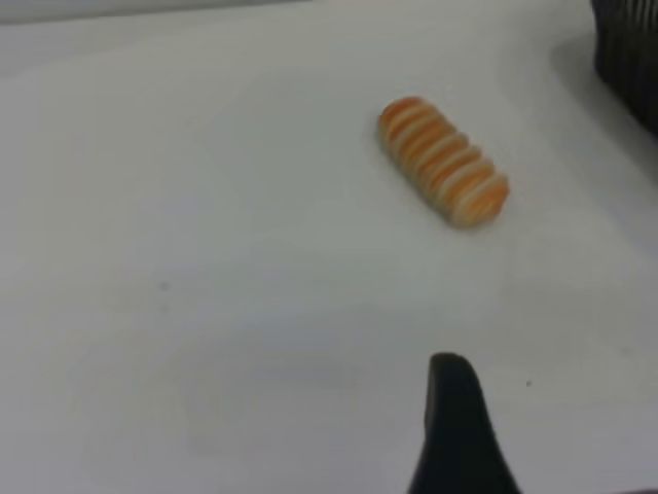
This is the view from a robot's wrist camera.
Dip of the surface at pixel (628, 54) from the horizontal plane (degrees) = 80
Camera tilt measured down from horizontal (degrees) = 56
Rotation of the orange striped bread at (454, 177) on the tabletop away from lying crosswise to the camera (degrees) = 56
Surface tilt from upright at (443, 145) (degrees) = 81
